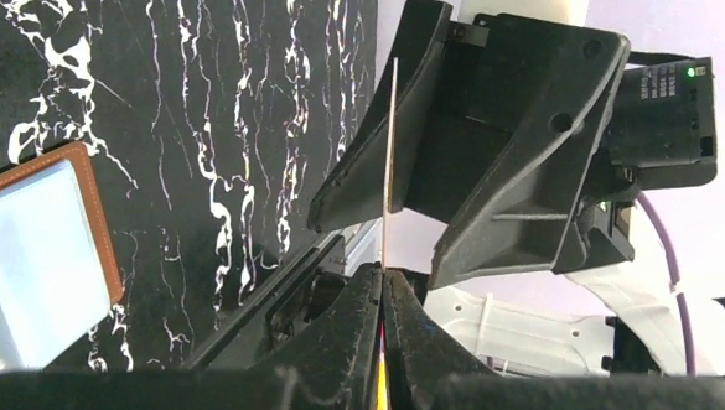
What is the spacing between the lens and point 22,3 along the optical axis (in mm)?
251

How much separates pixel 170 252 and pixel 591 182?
0.287m

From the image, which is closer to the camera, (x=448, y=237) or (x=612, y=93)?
(x=448, y=237)

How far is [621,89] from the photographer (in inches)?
10.98

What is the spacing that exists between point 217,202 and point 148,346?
4.66 inches

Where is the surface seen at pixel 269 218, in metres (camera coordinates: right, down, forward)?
(-0.088, 0.013, 0.520)

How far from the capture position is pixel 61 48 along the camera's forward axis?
0.899ft

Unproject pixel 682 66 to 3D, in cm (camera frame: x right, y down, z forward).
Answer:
(16.7, -7.2, 27.0)

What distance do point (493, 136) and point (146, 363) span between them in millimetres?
291

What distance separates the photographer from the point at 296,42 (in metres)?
0.509

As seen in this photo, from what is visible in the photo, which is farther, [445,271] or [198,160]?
[198,160]

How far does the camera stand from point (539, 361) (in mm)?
518

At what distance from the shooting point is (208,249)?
0.432 m

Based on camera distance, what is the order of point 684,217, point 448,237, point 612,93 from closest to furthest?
1. point 448,237
2. point 612,93
3. point 684,217

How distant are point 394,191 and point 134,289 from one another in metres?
0.204

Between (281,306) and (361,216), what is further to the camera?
(281,306)

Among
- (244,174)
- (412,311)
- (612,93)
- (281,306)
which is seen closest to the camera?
(412,311)

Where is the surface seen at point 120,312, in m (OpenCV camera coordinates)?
(-0.154, 0.069, 0.349)

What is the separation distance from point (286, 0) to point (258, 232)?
0.211 metres

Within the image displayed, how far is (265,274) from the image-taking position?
20.99 inches

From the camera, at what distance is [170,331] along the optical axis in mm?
403

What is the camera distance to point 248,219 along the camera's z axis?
0.482m

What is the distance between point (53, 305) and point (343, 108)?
0.437m
